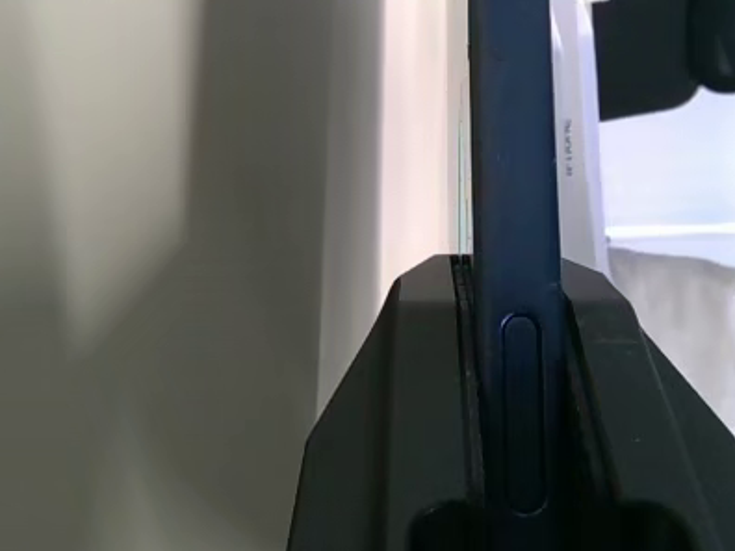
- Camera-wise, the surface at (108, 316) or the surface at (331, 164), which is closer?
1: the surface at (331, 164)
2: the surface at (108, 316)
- 2
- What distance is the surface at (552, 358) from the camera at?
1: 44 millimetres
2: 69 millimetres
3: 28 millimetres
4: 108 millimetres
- 2
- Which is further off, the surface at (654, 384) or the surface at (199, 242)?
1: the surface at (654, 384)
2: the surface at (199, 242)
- 2
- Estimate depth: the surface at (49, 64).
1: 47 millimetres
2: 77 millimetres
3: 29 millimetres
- 2
